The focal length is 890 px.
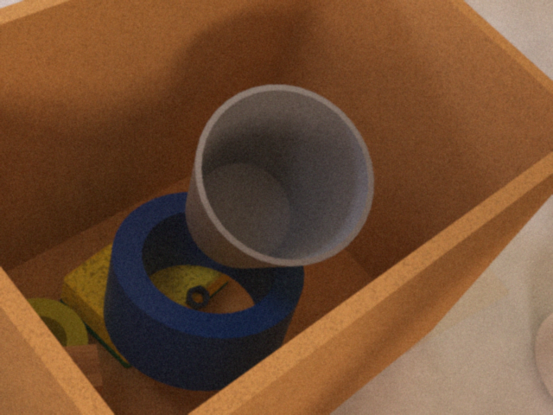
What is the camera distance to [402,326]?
0.473 m

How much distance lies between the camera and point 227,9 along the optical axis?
501mm

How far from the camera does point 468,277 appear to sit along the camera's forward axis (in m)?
0.520

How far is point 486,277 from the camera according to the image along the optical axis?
2.184ft

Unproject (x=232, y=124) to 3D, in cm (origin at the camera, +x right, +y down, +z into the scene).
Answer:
(-2.2, -4.3, 45.6)

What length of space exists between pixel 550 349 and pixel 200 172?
1.050 feet

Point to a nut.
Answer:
(200,291)

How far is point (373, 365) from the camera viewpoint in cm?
52.4

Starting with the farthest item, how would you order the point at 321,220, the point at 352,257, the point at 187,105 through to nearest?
the point at 352,257 → the point at 187,105 → the point at 321,220

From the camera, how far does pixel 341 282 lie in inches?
24.50

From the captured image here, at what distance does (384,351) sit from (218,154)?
0.146 m

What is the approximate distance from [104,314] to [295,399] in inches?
6.19

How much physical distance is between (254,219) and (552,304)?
281mm

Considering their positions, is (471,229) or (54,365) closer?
(54,365)

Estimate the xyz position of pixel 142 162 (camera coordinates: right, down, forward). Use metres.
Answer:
(-0.086, -0.029, 0.570)

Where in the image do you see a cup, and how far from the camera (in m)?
(278,180), 0.514 m

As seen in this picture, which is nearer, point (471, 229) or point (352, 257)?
point (471, 229)

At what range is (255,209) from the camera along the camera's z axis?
50.8cm

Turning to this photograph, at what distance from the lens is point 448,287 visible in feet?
1.590
